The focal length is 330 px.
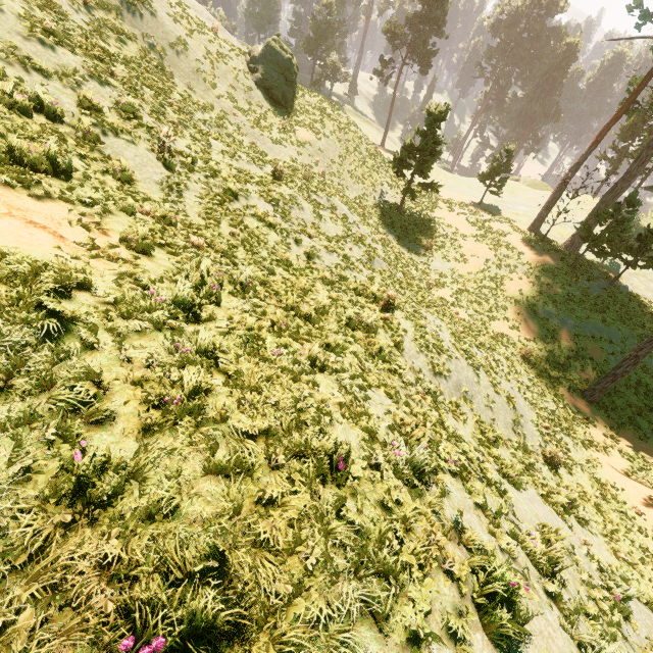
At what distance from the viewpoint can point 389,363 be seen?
913 cm

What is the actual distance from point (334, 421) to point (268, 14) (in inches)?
4238

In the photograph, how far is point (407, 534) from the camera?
3135 millimetres

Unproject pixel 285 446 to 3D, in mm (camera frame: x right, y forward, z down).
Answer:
(-372, 2939, 1079)

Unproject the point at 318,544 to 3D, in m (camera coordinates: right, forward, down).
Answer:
(-0.06, 2.51, 1.68)

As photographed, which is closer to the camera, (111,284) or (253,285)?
(111,284)

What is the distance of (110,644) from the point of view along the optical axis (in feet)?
5.66

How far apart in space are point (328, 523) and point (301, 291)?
23.3ft

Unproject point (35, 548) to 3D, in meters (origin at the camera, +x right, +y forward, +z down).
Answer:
(-1.66, 1.86, 1.26)

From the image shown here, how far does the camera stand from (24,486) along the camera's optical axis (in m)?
2.06

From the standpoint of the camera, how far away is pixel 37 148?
5.95 meters

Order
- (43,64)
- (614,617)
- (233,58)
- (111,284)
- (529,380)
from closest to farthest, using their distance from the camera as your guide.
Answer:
(111,284) < (614,617) < (43,64) < (529,380) < (233,58)

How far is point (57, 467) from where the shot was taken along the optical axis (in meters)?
2.14

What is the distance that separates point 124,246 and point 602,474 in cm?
1930

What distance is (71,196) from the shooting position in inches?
229

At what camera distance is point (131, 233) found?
19.7ft

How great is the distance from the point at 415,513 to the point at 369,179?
103 feet

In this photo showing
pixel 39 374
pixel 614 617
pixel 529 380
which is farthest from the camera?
pixel 529 380

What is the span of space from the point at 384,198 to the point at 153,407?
31.2m

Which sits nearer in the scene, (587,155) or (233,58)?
(233,58)

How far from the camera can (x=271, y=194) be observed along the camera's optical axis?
13188mm

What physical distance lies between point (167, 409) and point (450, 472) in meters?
4.31

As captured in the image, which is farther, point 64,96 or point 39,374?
point 64,96
